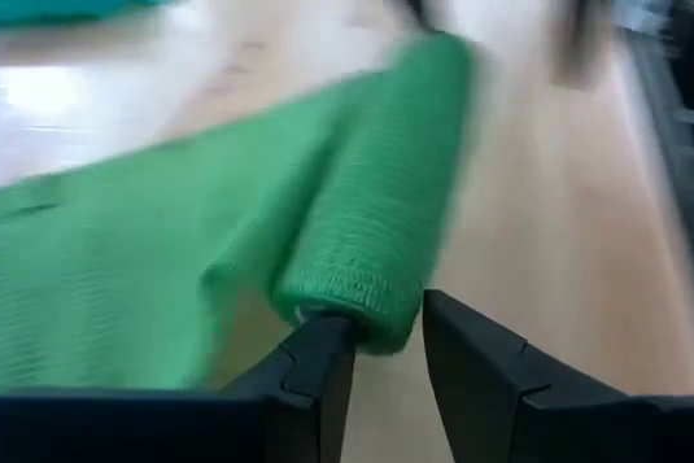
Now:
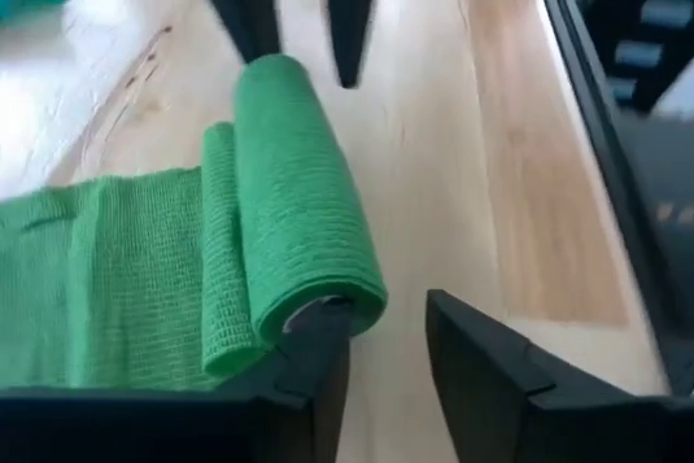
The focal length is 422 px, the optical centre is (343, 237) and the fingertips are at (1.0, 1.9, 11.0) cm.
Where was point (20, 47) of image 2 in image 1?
[109, 46]
